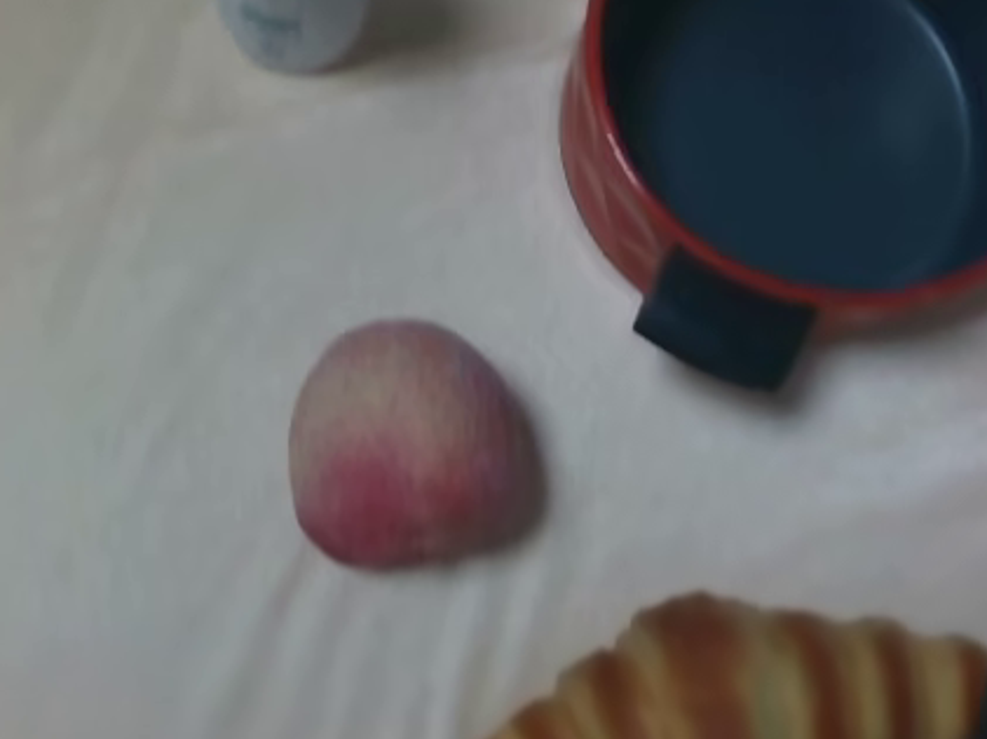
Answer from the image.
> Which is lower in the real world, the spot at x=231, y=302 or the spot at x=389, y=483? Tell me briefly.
It's the spot at x=231, y=302.
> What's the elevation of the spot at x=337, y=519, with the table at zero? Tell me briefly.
Its height is 52 mm.
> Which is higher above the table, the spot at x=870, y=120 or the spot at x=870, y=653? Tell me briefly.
The spot at x=870, y=653 is higher.
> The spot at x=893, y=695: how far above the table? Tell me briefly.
It's 35 mm up.
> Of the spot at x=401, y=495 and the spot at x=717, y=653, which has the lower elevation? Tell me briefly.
It's the spot at x=717, y=653.
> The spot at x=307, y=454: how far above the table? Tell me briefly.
Its height is 51 mm.
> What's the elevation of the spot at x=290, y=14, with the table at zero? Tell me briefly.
It's 43 mm up.
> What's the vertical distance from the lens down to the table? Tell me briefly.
It's 446 mm up.
